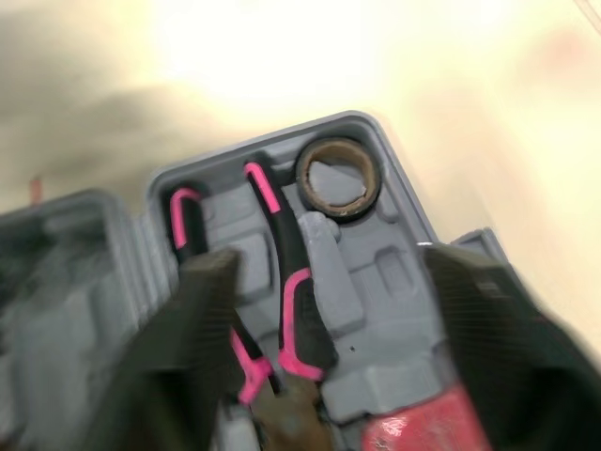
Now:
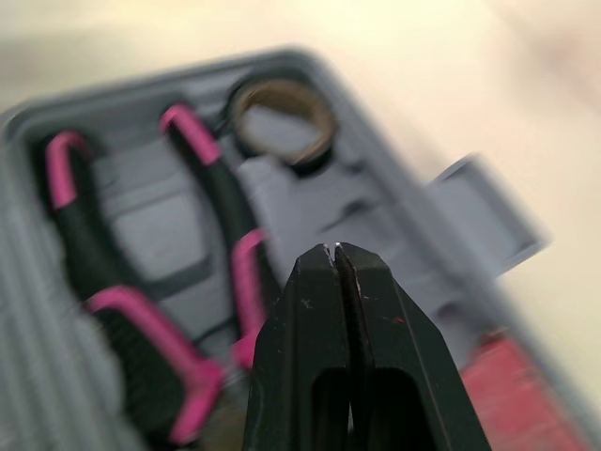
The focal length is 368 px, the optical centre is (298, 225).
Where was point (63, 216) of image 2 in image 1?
[180, 253]
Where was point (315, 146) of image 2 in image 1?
[362, 200]
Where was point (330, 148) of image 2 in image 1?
[373, 202]
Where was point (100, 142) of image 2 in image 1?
[205, 190]
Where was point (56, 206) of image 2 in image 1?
[177, 245]
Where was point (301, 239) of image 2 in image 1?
[338, 277]
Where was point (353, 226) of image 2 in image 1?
[380, 270]
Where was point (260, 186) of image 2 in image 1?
[313, 232]
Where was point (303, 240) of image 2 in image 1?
[339, 277]
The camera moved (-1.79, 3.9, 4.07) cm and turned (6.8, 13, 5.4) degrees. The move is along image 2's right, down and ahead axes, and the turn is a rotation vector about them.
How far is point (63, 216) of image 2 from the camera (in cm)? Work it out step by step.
In image 1: (180, 253)
Lens distortion: small
Without the rotation = (180, 253) rotated by (-6.8, -13, -5.4) degrees = (81, 320)
Shift in y = 320 - 216 = 104 px
Pixels from centre = 320 - 225 = 95 px
Depth = (focal length × move down - pixels from centre × move ahead) / shift = (368 × 3.9 - 95 × 4.07) / 104 = (1435.2 - 386.65) / 104 = 1048.55 / 104 = 10.1 cm
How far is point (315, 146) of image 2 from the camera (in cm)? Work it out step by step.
In image 1: (362, 200)
Lens distortion: small
Without the rotation = (362, 200) rotated by (-6.8, -13, -5.4) degrees = (277, 242)
Shift in y = 242 - 146 = 96 px
Pixels from centre = 242 - 225 = 17 px
Depth = (focal length × move down - pixels from centre × move ahead) / shift = (368 × 3.9 - 17 × 4.07) / 96 = (1435.2 - 69.19) / 96 = 1366.01 / 96 = 14.2 cm
